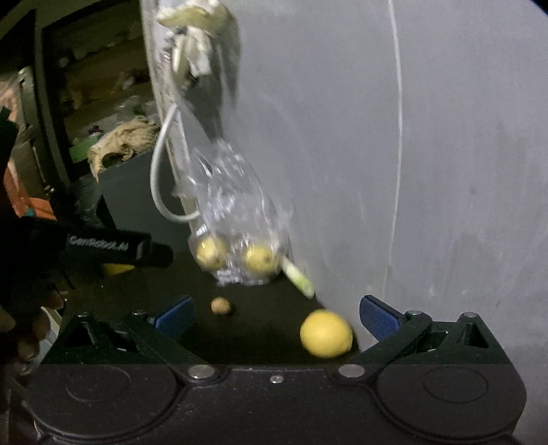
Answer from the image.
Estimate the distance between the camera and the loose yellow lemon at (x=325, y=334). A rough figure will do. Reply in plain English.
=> Its depth is about 263 millimeters.
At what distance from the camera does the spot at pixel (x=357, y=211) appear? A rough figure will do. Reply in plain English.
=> Looks like 217 millimeters.
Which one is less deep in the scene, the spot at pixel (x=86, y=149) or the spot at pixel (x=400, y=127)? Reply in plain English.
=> It looks like the spot at pixel (x=400, y=127) is nearer.
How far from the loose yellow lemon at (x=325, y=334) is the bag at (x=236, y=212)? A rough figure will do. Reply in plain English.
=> I'd say 218 millimeters.
